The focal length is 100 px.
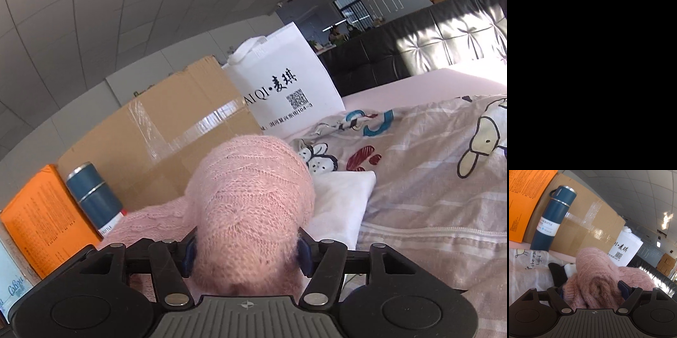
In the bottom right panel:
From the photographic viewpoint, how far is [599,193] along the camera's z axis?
4162 millimetres

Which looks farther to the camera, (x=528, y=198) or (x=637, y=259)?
(x=637, y=259)

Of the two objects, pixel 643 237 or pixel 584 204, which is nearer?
pixel 584 204

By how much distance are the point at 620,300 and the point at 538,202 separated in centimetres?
34.3

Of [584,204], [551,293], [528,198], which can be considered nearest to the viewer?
[551,293]

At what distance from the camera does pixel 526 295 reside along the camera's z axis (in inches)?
2.82

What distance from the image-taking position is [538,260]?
0.726ft

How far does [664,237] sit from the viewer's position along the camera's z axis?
402.5 cm

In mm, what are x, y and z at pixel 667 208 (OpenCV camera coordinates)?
(2185, -1384, 2000)

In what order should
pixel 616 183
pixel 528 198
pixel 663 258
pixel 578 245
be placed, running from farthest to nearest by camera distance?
pixel 663 258, pixel 616 183, pixel 578 245, pixel 528 198

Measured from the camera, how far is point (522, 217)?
232 mm

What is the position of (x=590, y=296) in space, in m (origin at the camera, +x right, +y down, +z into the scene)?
(-0.004, 0.055, 0.115)

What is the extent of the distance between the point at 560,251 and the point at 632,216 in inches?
204.70

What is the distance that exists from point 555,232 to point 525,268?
0.14 m

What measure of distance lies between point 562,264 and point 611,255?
1.458 ft

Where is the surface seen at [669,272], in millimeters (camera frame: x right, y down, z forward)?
(2913, 660, 2804)

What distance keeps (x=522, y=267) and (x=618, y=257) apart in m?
0.57

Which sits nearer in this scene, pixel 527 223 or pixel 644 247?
pixel 527 223

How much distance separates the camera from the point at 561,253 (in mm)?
393

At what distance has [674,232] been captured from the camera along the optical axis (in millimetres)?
2753

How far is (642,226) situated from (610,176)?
148.43 inches

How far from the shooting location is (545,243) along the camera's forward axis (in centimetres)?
25.8

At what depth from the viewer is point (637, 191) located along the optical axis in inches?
89.76
